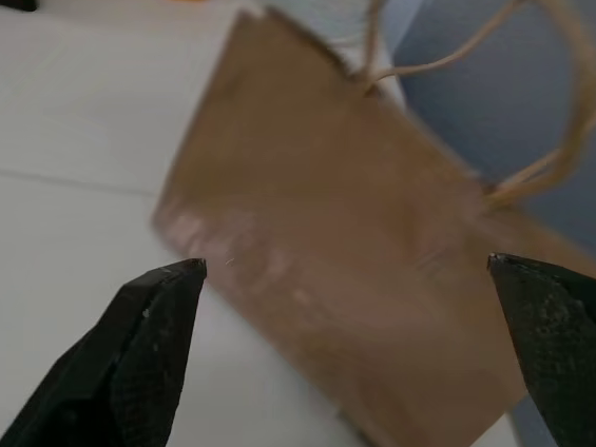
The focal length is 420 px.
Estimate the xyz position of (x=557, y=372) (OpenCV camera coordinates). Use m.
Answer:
(0.049, 0.028, 0.076)

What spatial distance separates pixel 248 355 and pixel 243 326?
0.018m

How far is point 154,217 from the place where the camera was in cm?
25.8

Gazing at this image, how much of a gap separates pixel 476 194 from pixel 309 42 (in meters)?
0.094

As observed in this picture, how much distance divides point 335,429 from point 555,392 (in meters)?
0.173

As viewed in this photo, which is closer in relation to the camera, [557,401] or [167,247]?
[557,401]

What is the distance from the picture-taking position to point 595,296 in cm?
7.1

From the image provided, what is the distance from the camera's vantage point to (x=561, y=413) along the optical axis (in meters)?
0.073

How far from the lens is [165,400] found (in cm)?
7.6

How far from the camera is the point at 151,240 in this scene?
10.17 inches

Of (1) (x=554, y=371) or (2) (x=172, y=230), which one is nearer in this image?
(1) (x=554, y=371)

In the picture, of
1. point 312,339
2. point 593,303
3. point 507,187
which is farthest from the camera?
point 312,339

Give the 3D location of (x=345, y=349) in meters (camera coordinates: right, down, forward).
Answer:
(0.025, 0.065, 0.214)

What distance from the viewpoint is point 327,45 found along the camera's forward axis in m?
0.180

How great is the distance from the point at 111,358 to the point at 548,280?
0.077 meters

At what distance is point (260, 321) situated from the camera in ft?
0.780

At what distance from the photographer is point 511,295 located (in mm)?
92

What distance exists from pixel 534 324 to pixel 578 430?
0.020m

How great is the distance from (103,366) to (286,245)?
0.157 metres

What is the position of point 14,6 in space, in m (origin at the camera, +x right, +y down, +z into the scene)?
(-0.231, -0.177, 0.343)

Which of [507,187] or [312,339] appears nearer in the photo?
[507,187]

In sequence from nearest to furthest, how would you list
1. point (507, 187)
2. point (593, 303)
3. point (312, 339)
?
point (593, 303) < point (507, 187) < point (312, 339)

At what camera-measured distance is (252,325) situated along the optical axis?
0.243 meters
